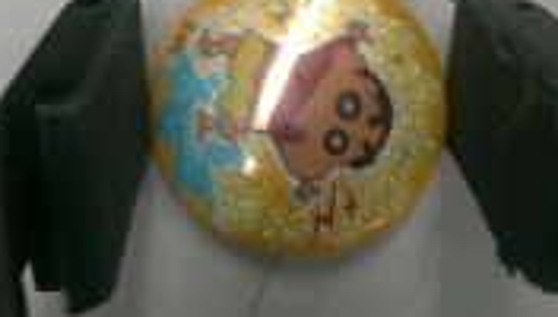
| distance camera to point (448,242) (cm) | 11.0 |
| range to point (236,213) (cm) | 9.9 |
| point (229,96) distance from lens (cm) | 9.9 |
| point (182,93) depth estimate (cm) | 10.0 |
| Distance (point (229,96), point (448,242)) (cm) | 4.2 |
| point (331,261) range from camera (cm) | 10.8 |
